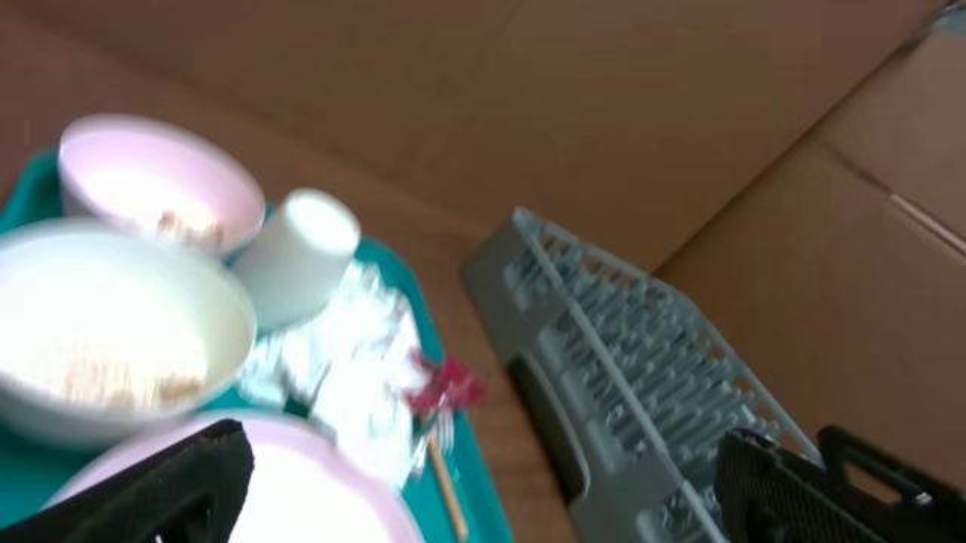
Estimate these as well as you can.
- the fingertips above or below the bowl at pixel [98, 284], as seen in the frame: Below.
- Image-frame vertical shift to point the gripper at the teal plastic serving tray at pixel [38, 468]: Down.
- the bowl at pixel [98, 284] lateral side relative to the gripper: Left.
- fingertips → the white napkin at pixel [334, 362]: 0.238 metres.
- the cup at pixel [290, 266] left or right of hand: Left.
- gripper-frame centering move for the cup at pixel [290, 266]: 0.127 metres to the left; 0.065 metres down.
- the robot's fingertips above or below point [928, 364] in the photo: Below.
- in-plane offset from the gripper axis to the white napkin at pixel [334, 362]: 0.096 metres to the left; 0.116 metres down.
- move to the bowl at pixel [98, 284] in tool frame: 0.200 metres to the left; 0.044 metres down; 0.152 metres forward.
